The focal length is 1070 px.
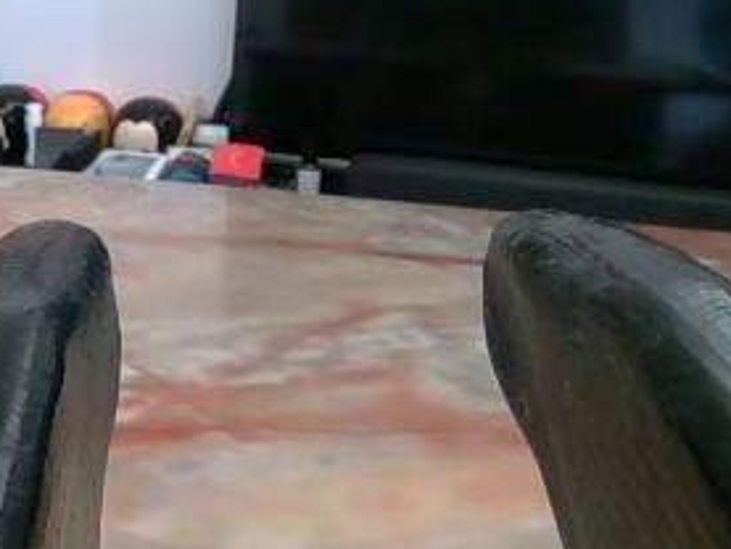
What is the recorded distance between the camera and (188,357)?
508 millimetres

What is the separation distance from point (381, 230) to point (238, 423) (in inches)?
14.26

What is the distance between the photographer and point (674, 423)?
72mm

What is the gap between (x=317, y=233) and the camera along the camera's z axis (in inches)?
30.26

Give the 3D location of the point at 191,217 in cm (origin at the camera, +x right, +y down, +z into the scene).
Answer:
(-13.1, -4.2, 78.7)

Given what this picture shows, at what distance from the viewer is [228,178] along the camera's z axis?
1.293 m

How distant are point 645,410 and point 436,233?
28.39 inches

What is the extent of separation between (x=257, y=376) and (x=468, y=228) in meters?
0.354

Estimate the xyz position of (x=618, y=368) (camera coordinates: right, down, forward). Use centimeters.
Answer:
(1.7, 0.6, 7.9)

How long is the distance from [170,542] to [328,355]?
18.3 cm

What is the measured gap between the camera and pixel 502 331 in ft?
0.349

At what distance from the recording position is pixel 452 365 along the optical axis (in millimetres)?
530

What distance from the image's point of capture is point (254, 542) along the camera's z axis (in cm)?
36.6

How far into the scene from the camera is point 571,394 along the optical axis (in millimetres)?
88

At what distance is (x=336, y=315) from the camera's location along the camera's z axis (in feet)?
1.910

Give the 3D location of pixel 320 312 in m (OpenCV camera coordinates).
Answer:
(-0.026, 0.020, 0.585)
